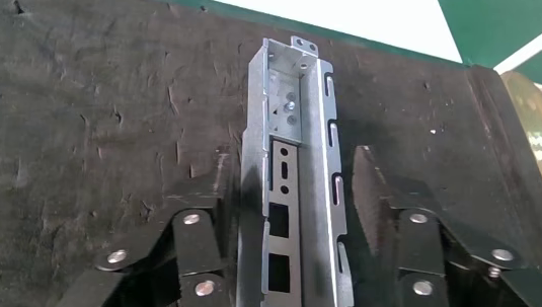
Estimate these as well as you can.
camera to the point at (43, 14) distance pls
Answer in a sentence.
From the viewpoint of this photo, the point at (43, 14) is 165 millimetres away.
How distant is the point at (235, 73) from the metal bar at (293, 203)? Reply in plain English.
Straight-line distance, the metal bar at (293, 203) to the point at (235, 73): 64 millimetres.
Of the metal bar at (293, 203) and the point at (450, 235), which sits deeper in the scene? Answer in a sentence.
Between the metal bar at (293, 203) and the point at (450, 235), the one lying at greater depth is the metal bar at (293, 203).
